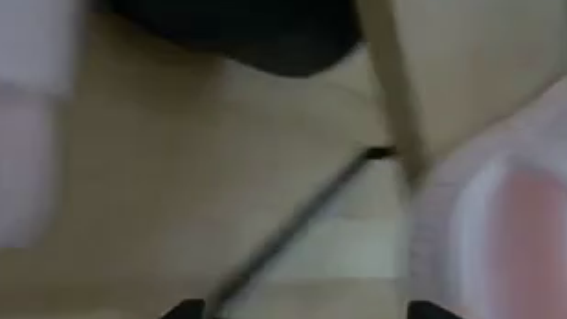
How far away does the spot at pixel (516, 277) sit from the point where this was shot? ~6.9 inches
From the camera, how far is the spot at pixel (44, 160)? ~9.6 inches
which of the spot at pixel (514, 134) and the spot at pixel (483, 43) does the camera see from farther away The spot at pixel (483, 43)
